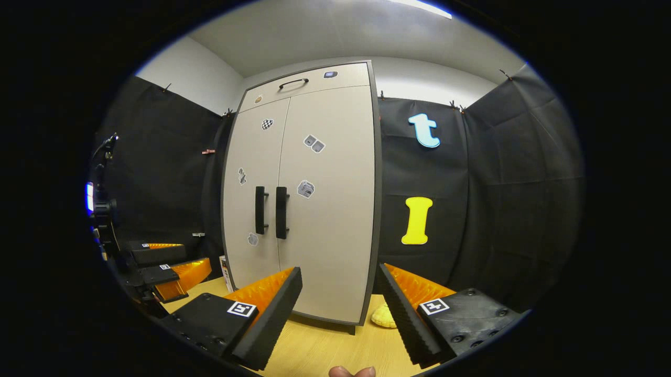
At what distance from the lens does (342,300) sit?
0.374 metres

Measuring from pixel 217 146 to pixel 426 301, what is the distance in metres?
1.623

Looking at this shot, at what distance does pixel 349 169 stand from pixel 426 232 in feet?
2.660

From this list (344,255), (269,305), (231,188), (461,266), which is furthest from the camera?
(461,266)

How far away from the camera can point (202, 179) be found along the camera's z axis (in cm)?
103.2

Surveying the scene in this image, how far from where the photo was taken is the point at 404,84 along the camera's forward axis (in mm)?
1033

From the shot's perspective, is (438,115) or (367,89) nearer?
(367,89)

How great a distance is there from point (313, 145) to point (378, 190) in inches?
8.19

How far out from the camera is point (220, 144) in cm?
114.4

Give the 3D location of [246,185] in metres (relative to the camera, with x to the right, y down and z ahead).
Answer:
(-0.280, -0.027, 0.470)

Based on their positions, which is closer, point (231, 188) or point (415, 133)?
point (231, 188)

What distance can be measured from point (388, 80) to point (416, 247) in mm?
1452

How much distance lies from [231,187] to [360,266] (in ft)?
1.598

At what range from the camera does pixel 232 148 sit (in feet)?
1.651

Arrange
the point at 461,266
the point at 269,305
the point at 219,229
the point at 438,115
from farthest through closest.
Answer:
the point at 219,229 > the point at 438,115 > the point at 461,266 > the point at 269,305

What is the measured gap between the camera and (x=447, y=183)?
0.894 meters

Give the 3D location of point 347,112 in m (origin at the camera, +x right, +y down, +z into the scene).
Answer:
(0.029, -0.240, 0.396)

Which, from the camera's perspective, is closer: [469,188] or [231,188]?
[231,188]

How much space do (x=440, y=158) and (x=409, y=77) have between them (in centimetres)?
89.4

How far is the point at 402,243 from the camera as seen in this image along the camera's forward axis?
0.928m

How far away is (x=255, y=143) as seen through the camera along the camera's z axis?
0.472 metres

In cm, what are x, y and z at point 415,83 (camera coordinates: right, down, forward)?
(66.9, -104.6, 101.7)

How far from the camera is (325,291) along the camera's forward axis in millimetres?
387
